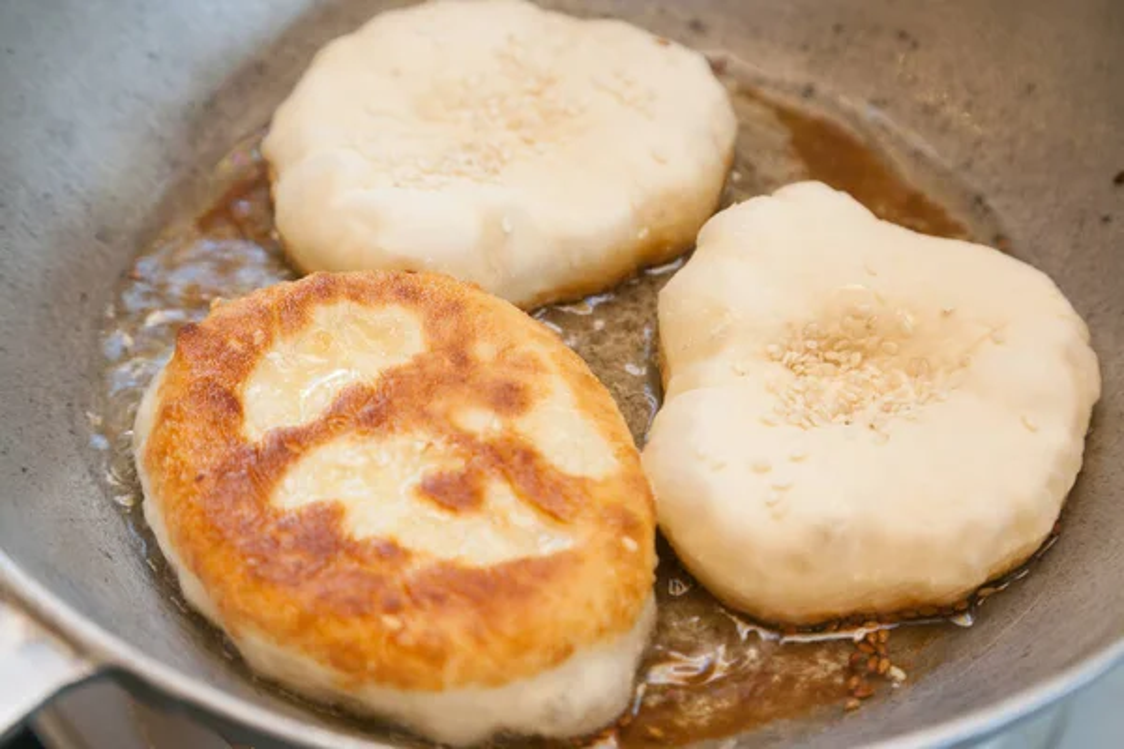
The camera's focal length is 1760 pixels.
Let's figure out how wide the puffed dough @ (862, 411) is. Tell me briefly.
The real-world width of the puffed dough @ (862, 411) is close to 83mm.

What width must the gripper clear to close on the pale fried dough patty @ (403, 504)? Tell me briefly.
The pale fried dough patty @ (403, 504) has a width of 101mm.

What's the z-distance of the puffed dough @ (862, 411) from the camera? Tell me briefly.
From where the picture was taken, the puffed dough @ (862, 411) is about 347mm away.

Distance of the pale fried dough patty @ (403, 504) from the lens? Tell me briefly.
From the viewpoint of this photo, the pale fried dough patty @ (403, 504) is 318mm away.

